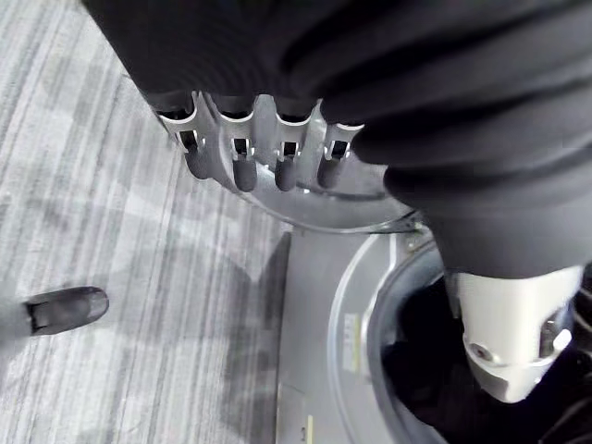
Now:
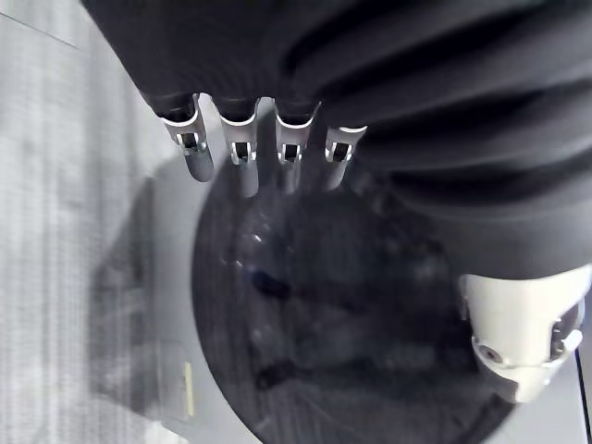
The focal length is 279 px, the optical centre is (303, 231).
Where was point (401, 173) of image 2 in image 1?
on the gripper
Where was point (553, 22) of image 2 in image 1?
on the gripper
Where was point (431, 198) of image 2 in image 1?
on the gripper
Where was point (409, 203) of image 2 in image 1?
on the gripper
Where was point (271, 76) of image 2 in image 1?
on the gripper
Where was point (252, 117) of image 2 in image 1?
on the gripper
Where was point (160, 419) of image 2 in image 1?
out of view
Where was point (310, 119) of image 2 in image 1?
on the gripper
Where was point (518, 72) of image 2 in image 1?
on the gripper
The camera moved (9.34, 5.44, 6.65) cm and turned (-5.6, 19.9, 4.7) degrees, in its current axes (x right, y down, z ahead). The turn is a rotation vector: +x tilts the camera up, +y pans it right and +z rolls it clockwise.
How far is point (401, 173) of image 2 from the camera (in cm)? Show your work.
In image 1: it moves with the camera, so can't triangulate
Depth by eye ≈ 8.8 cm
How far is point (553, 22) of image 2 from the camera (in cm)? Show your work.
In image 1: it moves with the camera, so can't triangulate
Depth by eye ≈ 4.2 cm
